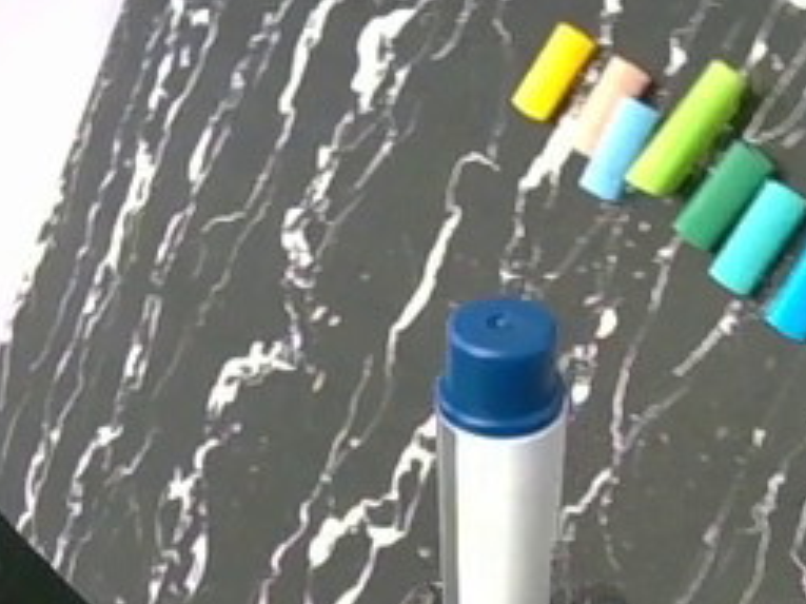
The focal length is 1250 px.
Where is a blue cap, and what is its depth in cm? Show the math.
Location: (500, 381)
Edges: (500, 298), (500, 434)
Size in pixels = 434 − 298 = 136 px
True size ≈ 1.1 cm
Distance from the camera = focal length × true size / size in pixels = 1250 × 1.1 / 136 = 10.1 cm
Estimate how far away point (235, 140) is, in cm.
55.4
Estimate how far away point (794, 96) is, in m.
0.341
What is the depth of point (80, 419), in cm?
61.5
